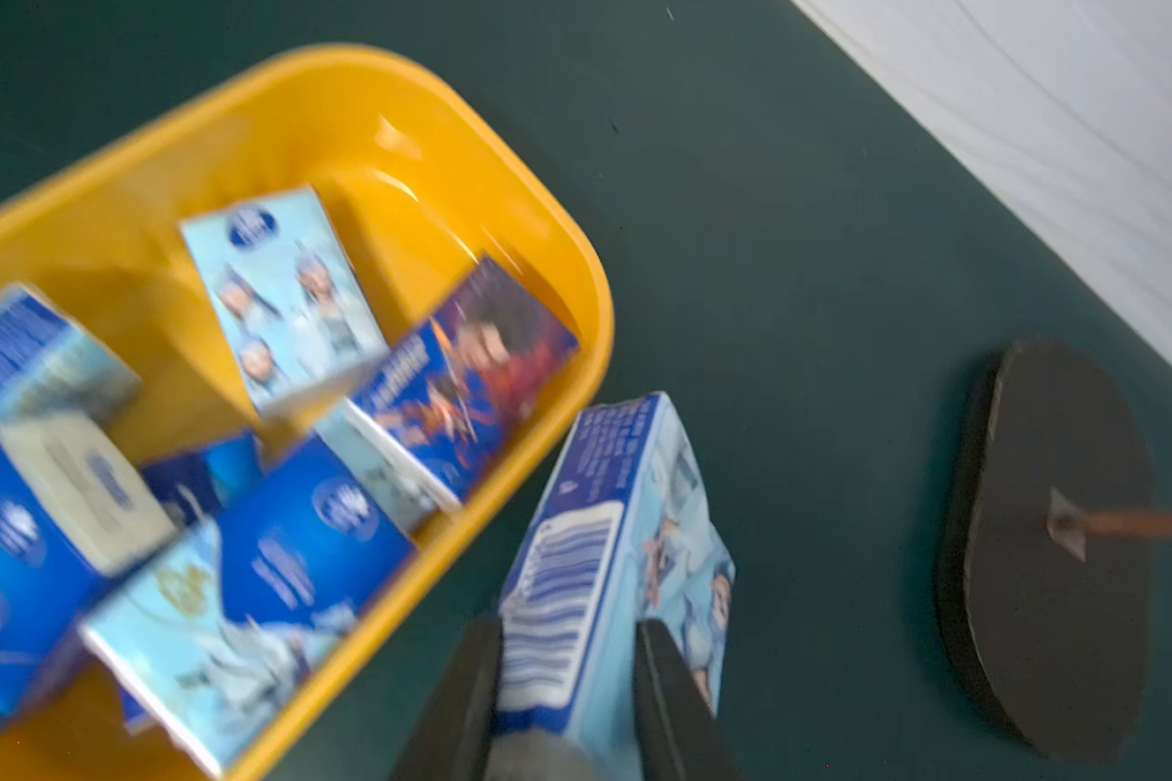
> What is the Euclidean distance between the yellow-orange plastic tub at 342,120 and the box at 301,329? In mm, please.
Straight line: 92 mm.
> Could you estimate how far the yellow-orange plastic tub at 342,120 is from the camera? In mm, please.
The yellow-orange plastic tub at 342,120 sits about 267 mm away.
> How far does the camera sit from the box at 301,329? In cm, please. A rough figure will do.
It's 24 cm away.
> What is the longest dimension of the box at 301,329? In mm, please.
Looks like 80 mm.
